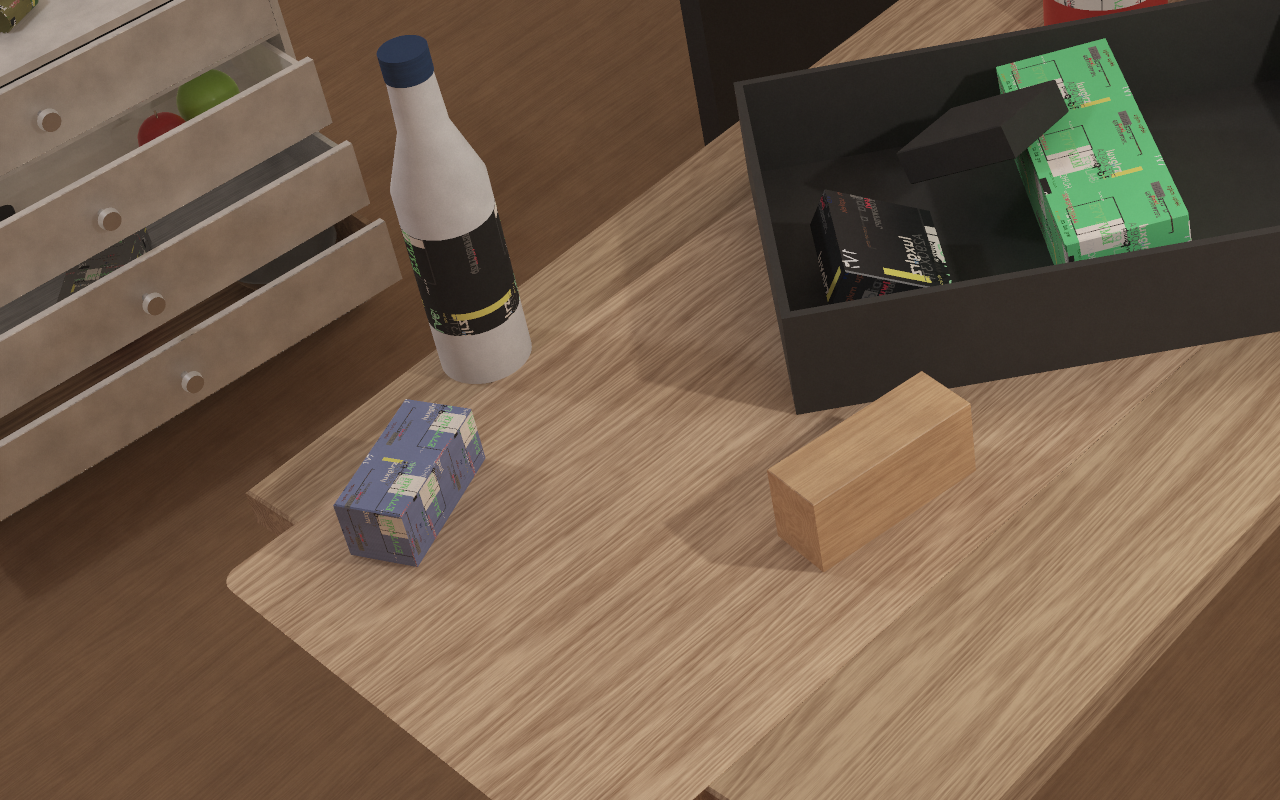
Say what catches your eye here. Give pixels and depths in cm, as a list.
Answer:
- bottle (451, 226): 124.8 cm

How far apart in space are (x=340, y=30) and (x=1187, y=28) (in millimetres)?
2281

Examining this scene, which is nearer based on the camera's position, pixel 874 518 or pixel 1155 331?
pixel 874 518

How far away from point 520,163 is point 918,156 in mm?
1808

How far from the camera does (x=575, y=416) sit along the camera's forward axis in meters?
1.289

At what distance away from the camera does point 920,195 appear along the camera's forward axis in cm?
139.7

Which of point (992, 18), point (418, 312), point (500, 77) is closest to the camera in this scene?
point (992, 18)

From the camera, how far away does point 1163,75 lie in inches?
55.93

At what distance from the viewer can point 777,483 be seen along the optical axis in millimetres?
1145

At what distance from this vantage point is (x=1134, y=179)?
1251 millimetres

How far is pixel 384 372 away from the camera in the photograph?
276.6cm

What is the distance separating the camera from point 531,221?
9.749 ft

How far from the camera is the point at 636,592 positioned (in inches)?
45.93

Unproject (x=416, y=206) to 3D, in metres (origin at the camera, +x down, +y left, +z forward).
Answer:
(-0.115, 0.133, 1.241)

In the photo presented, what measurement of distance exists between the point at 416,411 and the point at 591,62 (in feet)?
6.853

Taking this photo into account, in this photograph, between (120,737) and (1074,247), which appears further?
(120,737)

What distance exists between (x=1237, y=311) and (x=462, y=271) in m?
0.463

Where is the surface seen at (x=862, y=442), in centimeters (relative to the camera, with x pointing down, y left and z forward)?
(2.3, -12.3, 115.1)
